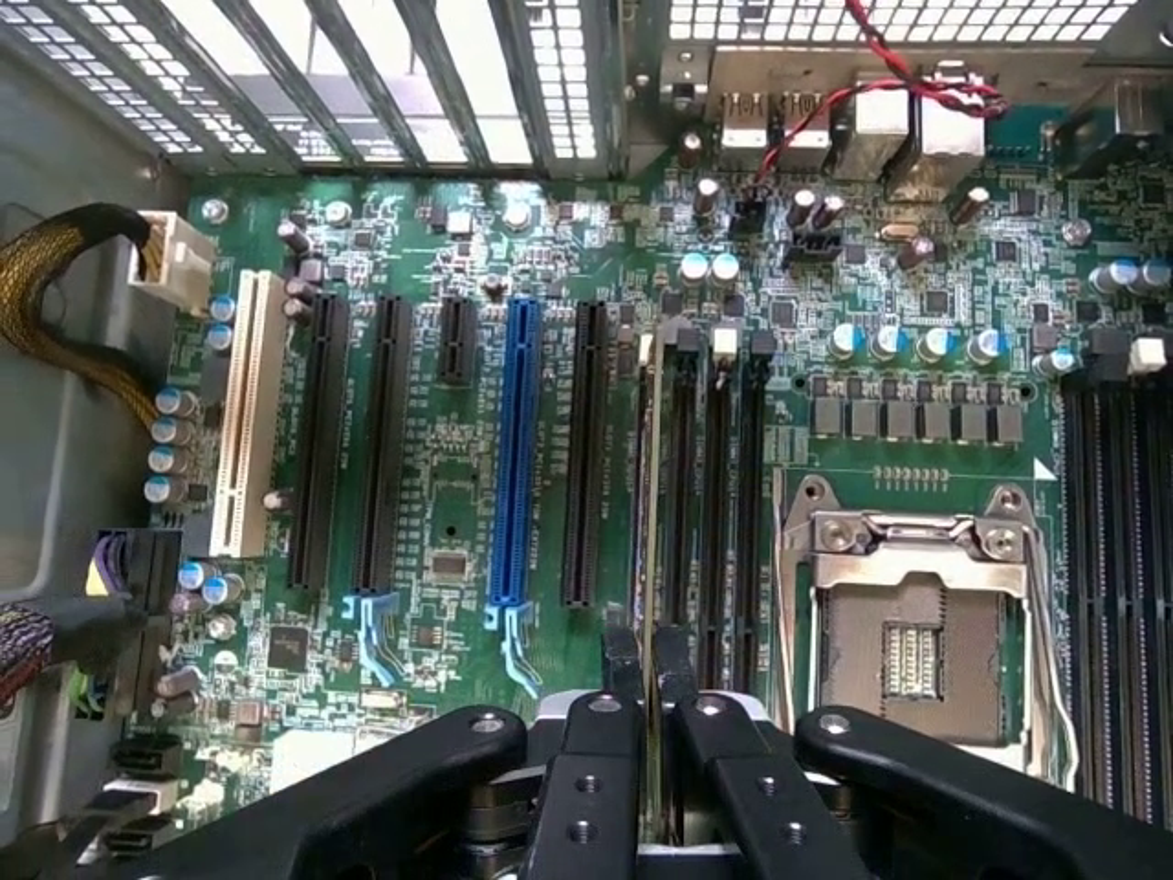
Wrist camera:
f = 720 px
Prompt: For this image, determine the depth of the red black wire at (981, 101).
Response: approx. 19.3 cm

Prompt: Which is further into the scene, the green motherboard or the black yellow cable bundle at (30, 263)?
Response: the green motherboard

